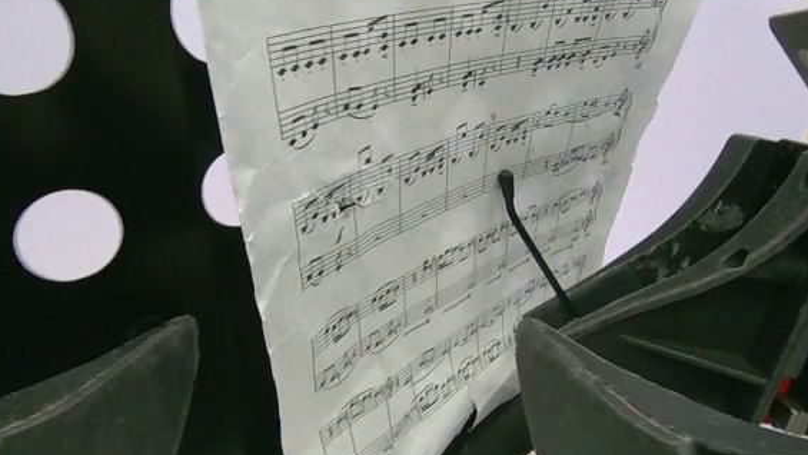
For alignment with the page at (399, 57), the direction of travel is right.
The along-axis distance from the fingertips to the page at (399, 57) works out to 0.071m.
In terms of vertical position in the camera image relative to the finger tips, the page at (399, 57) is further up.
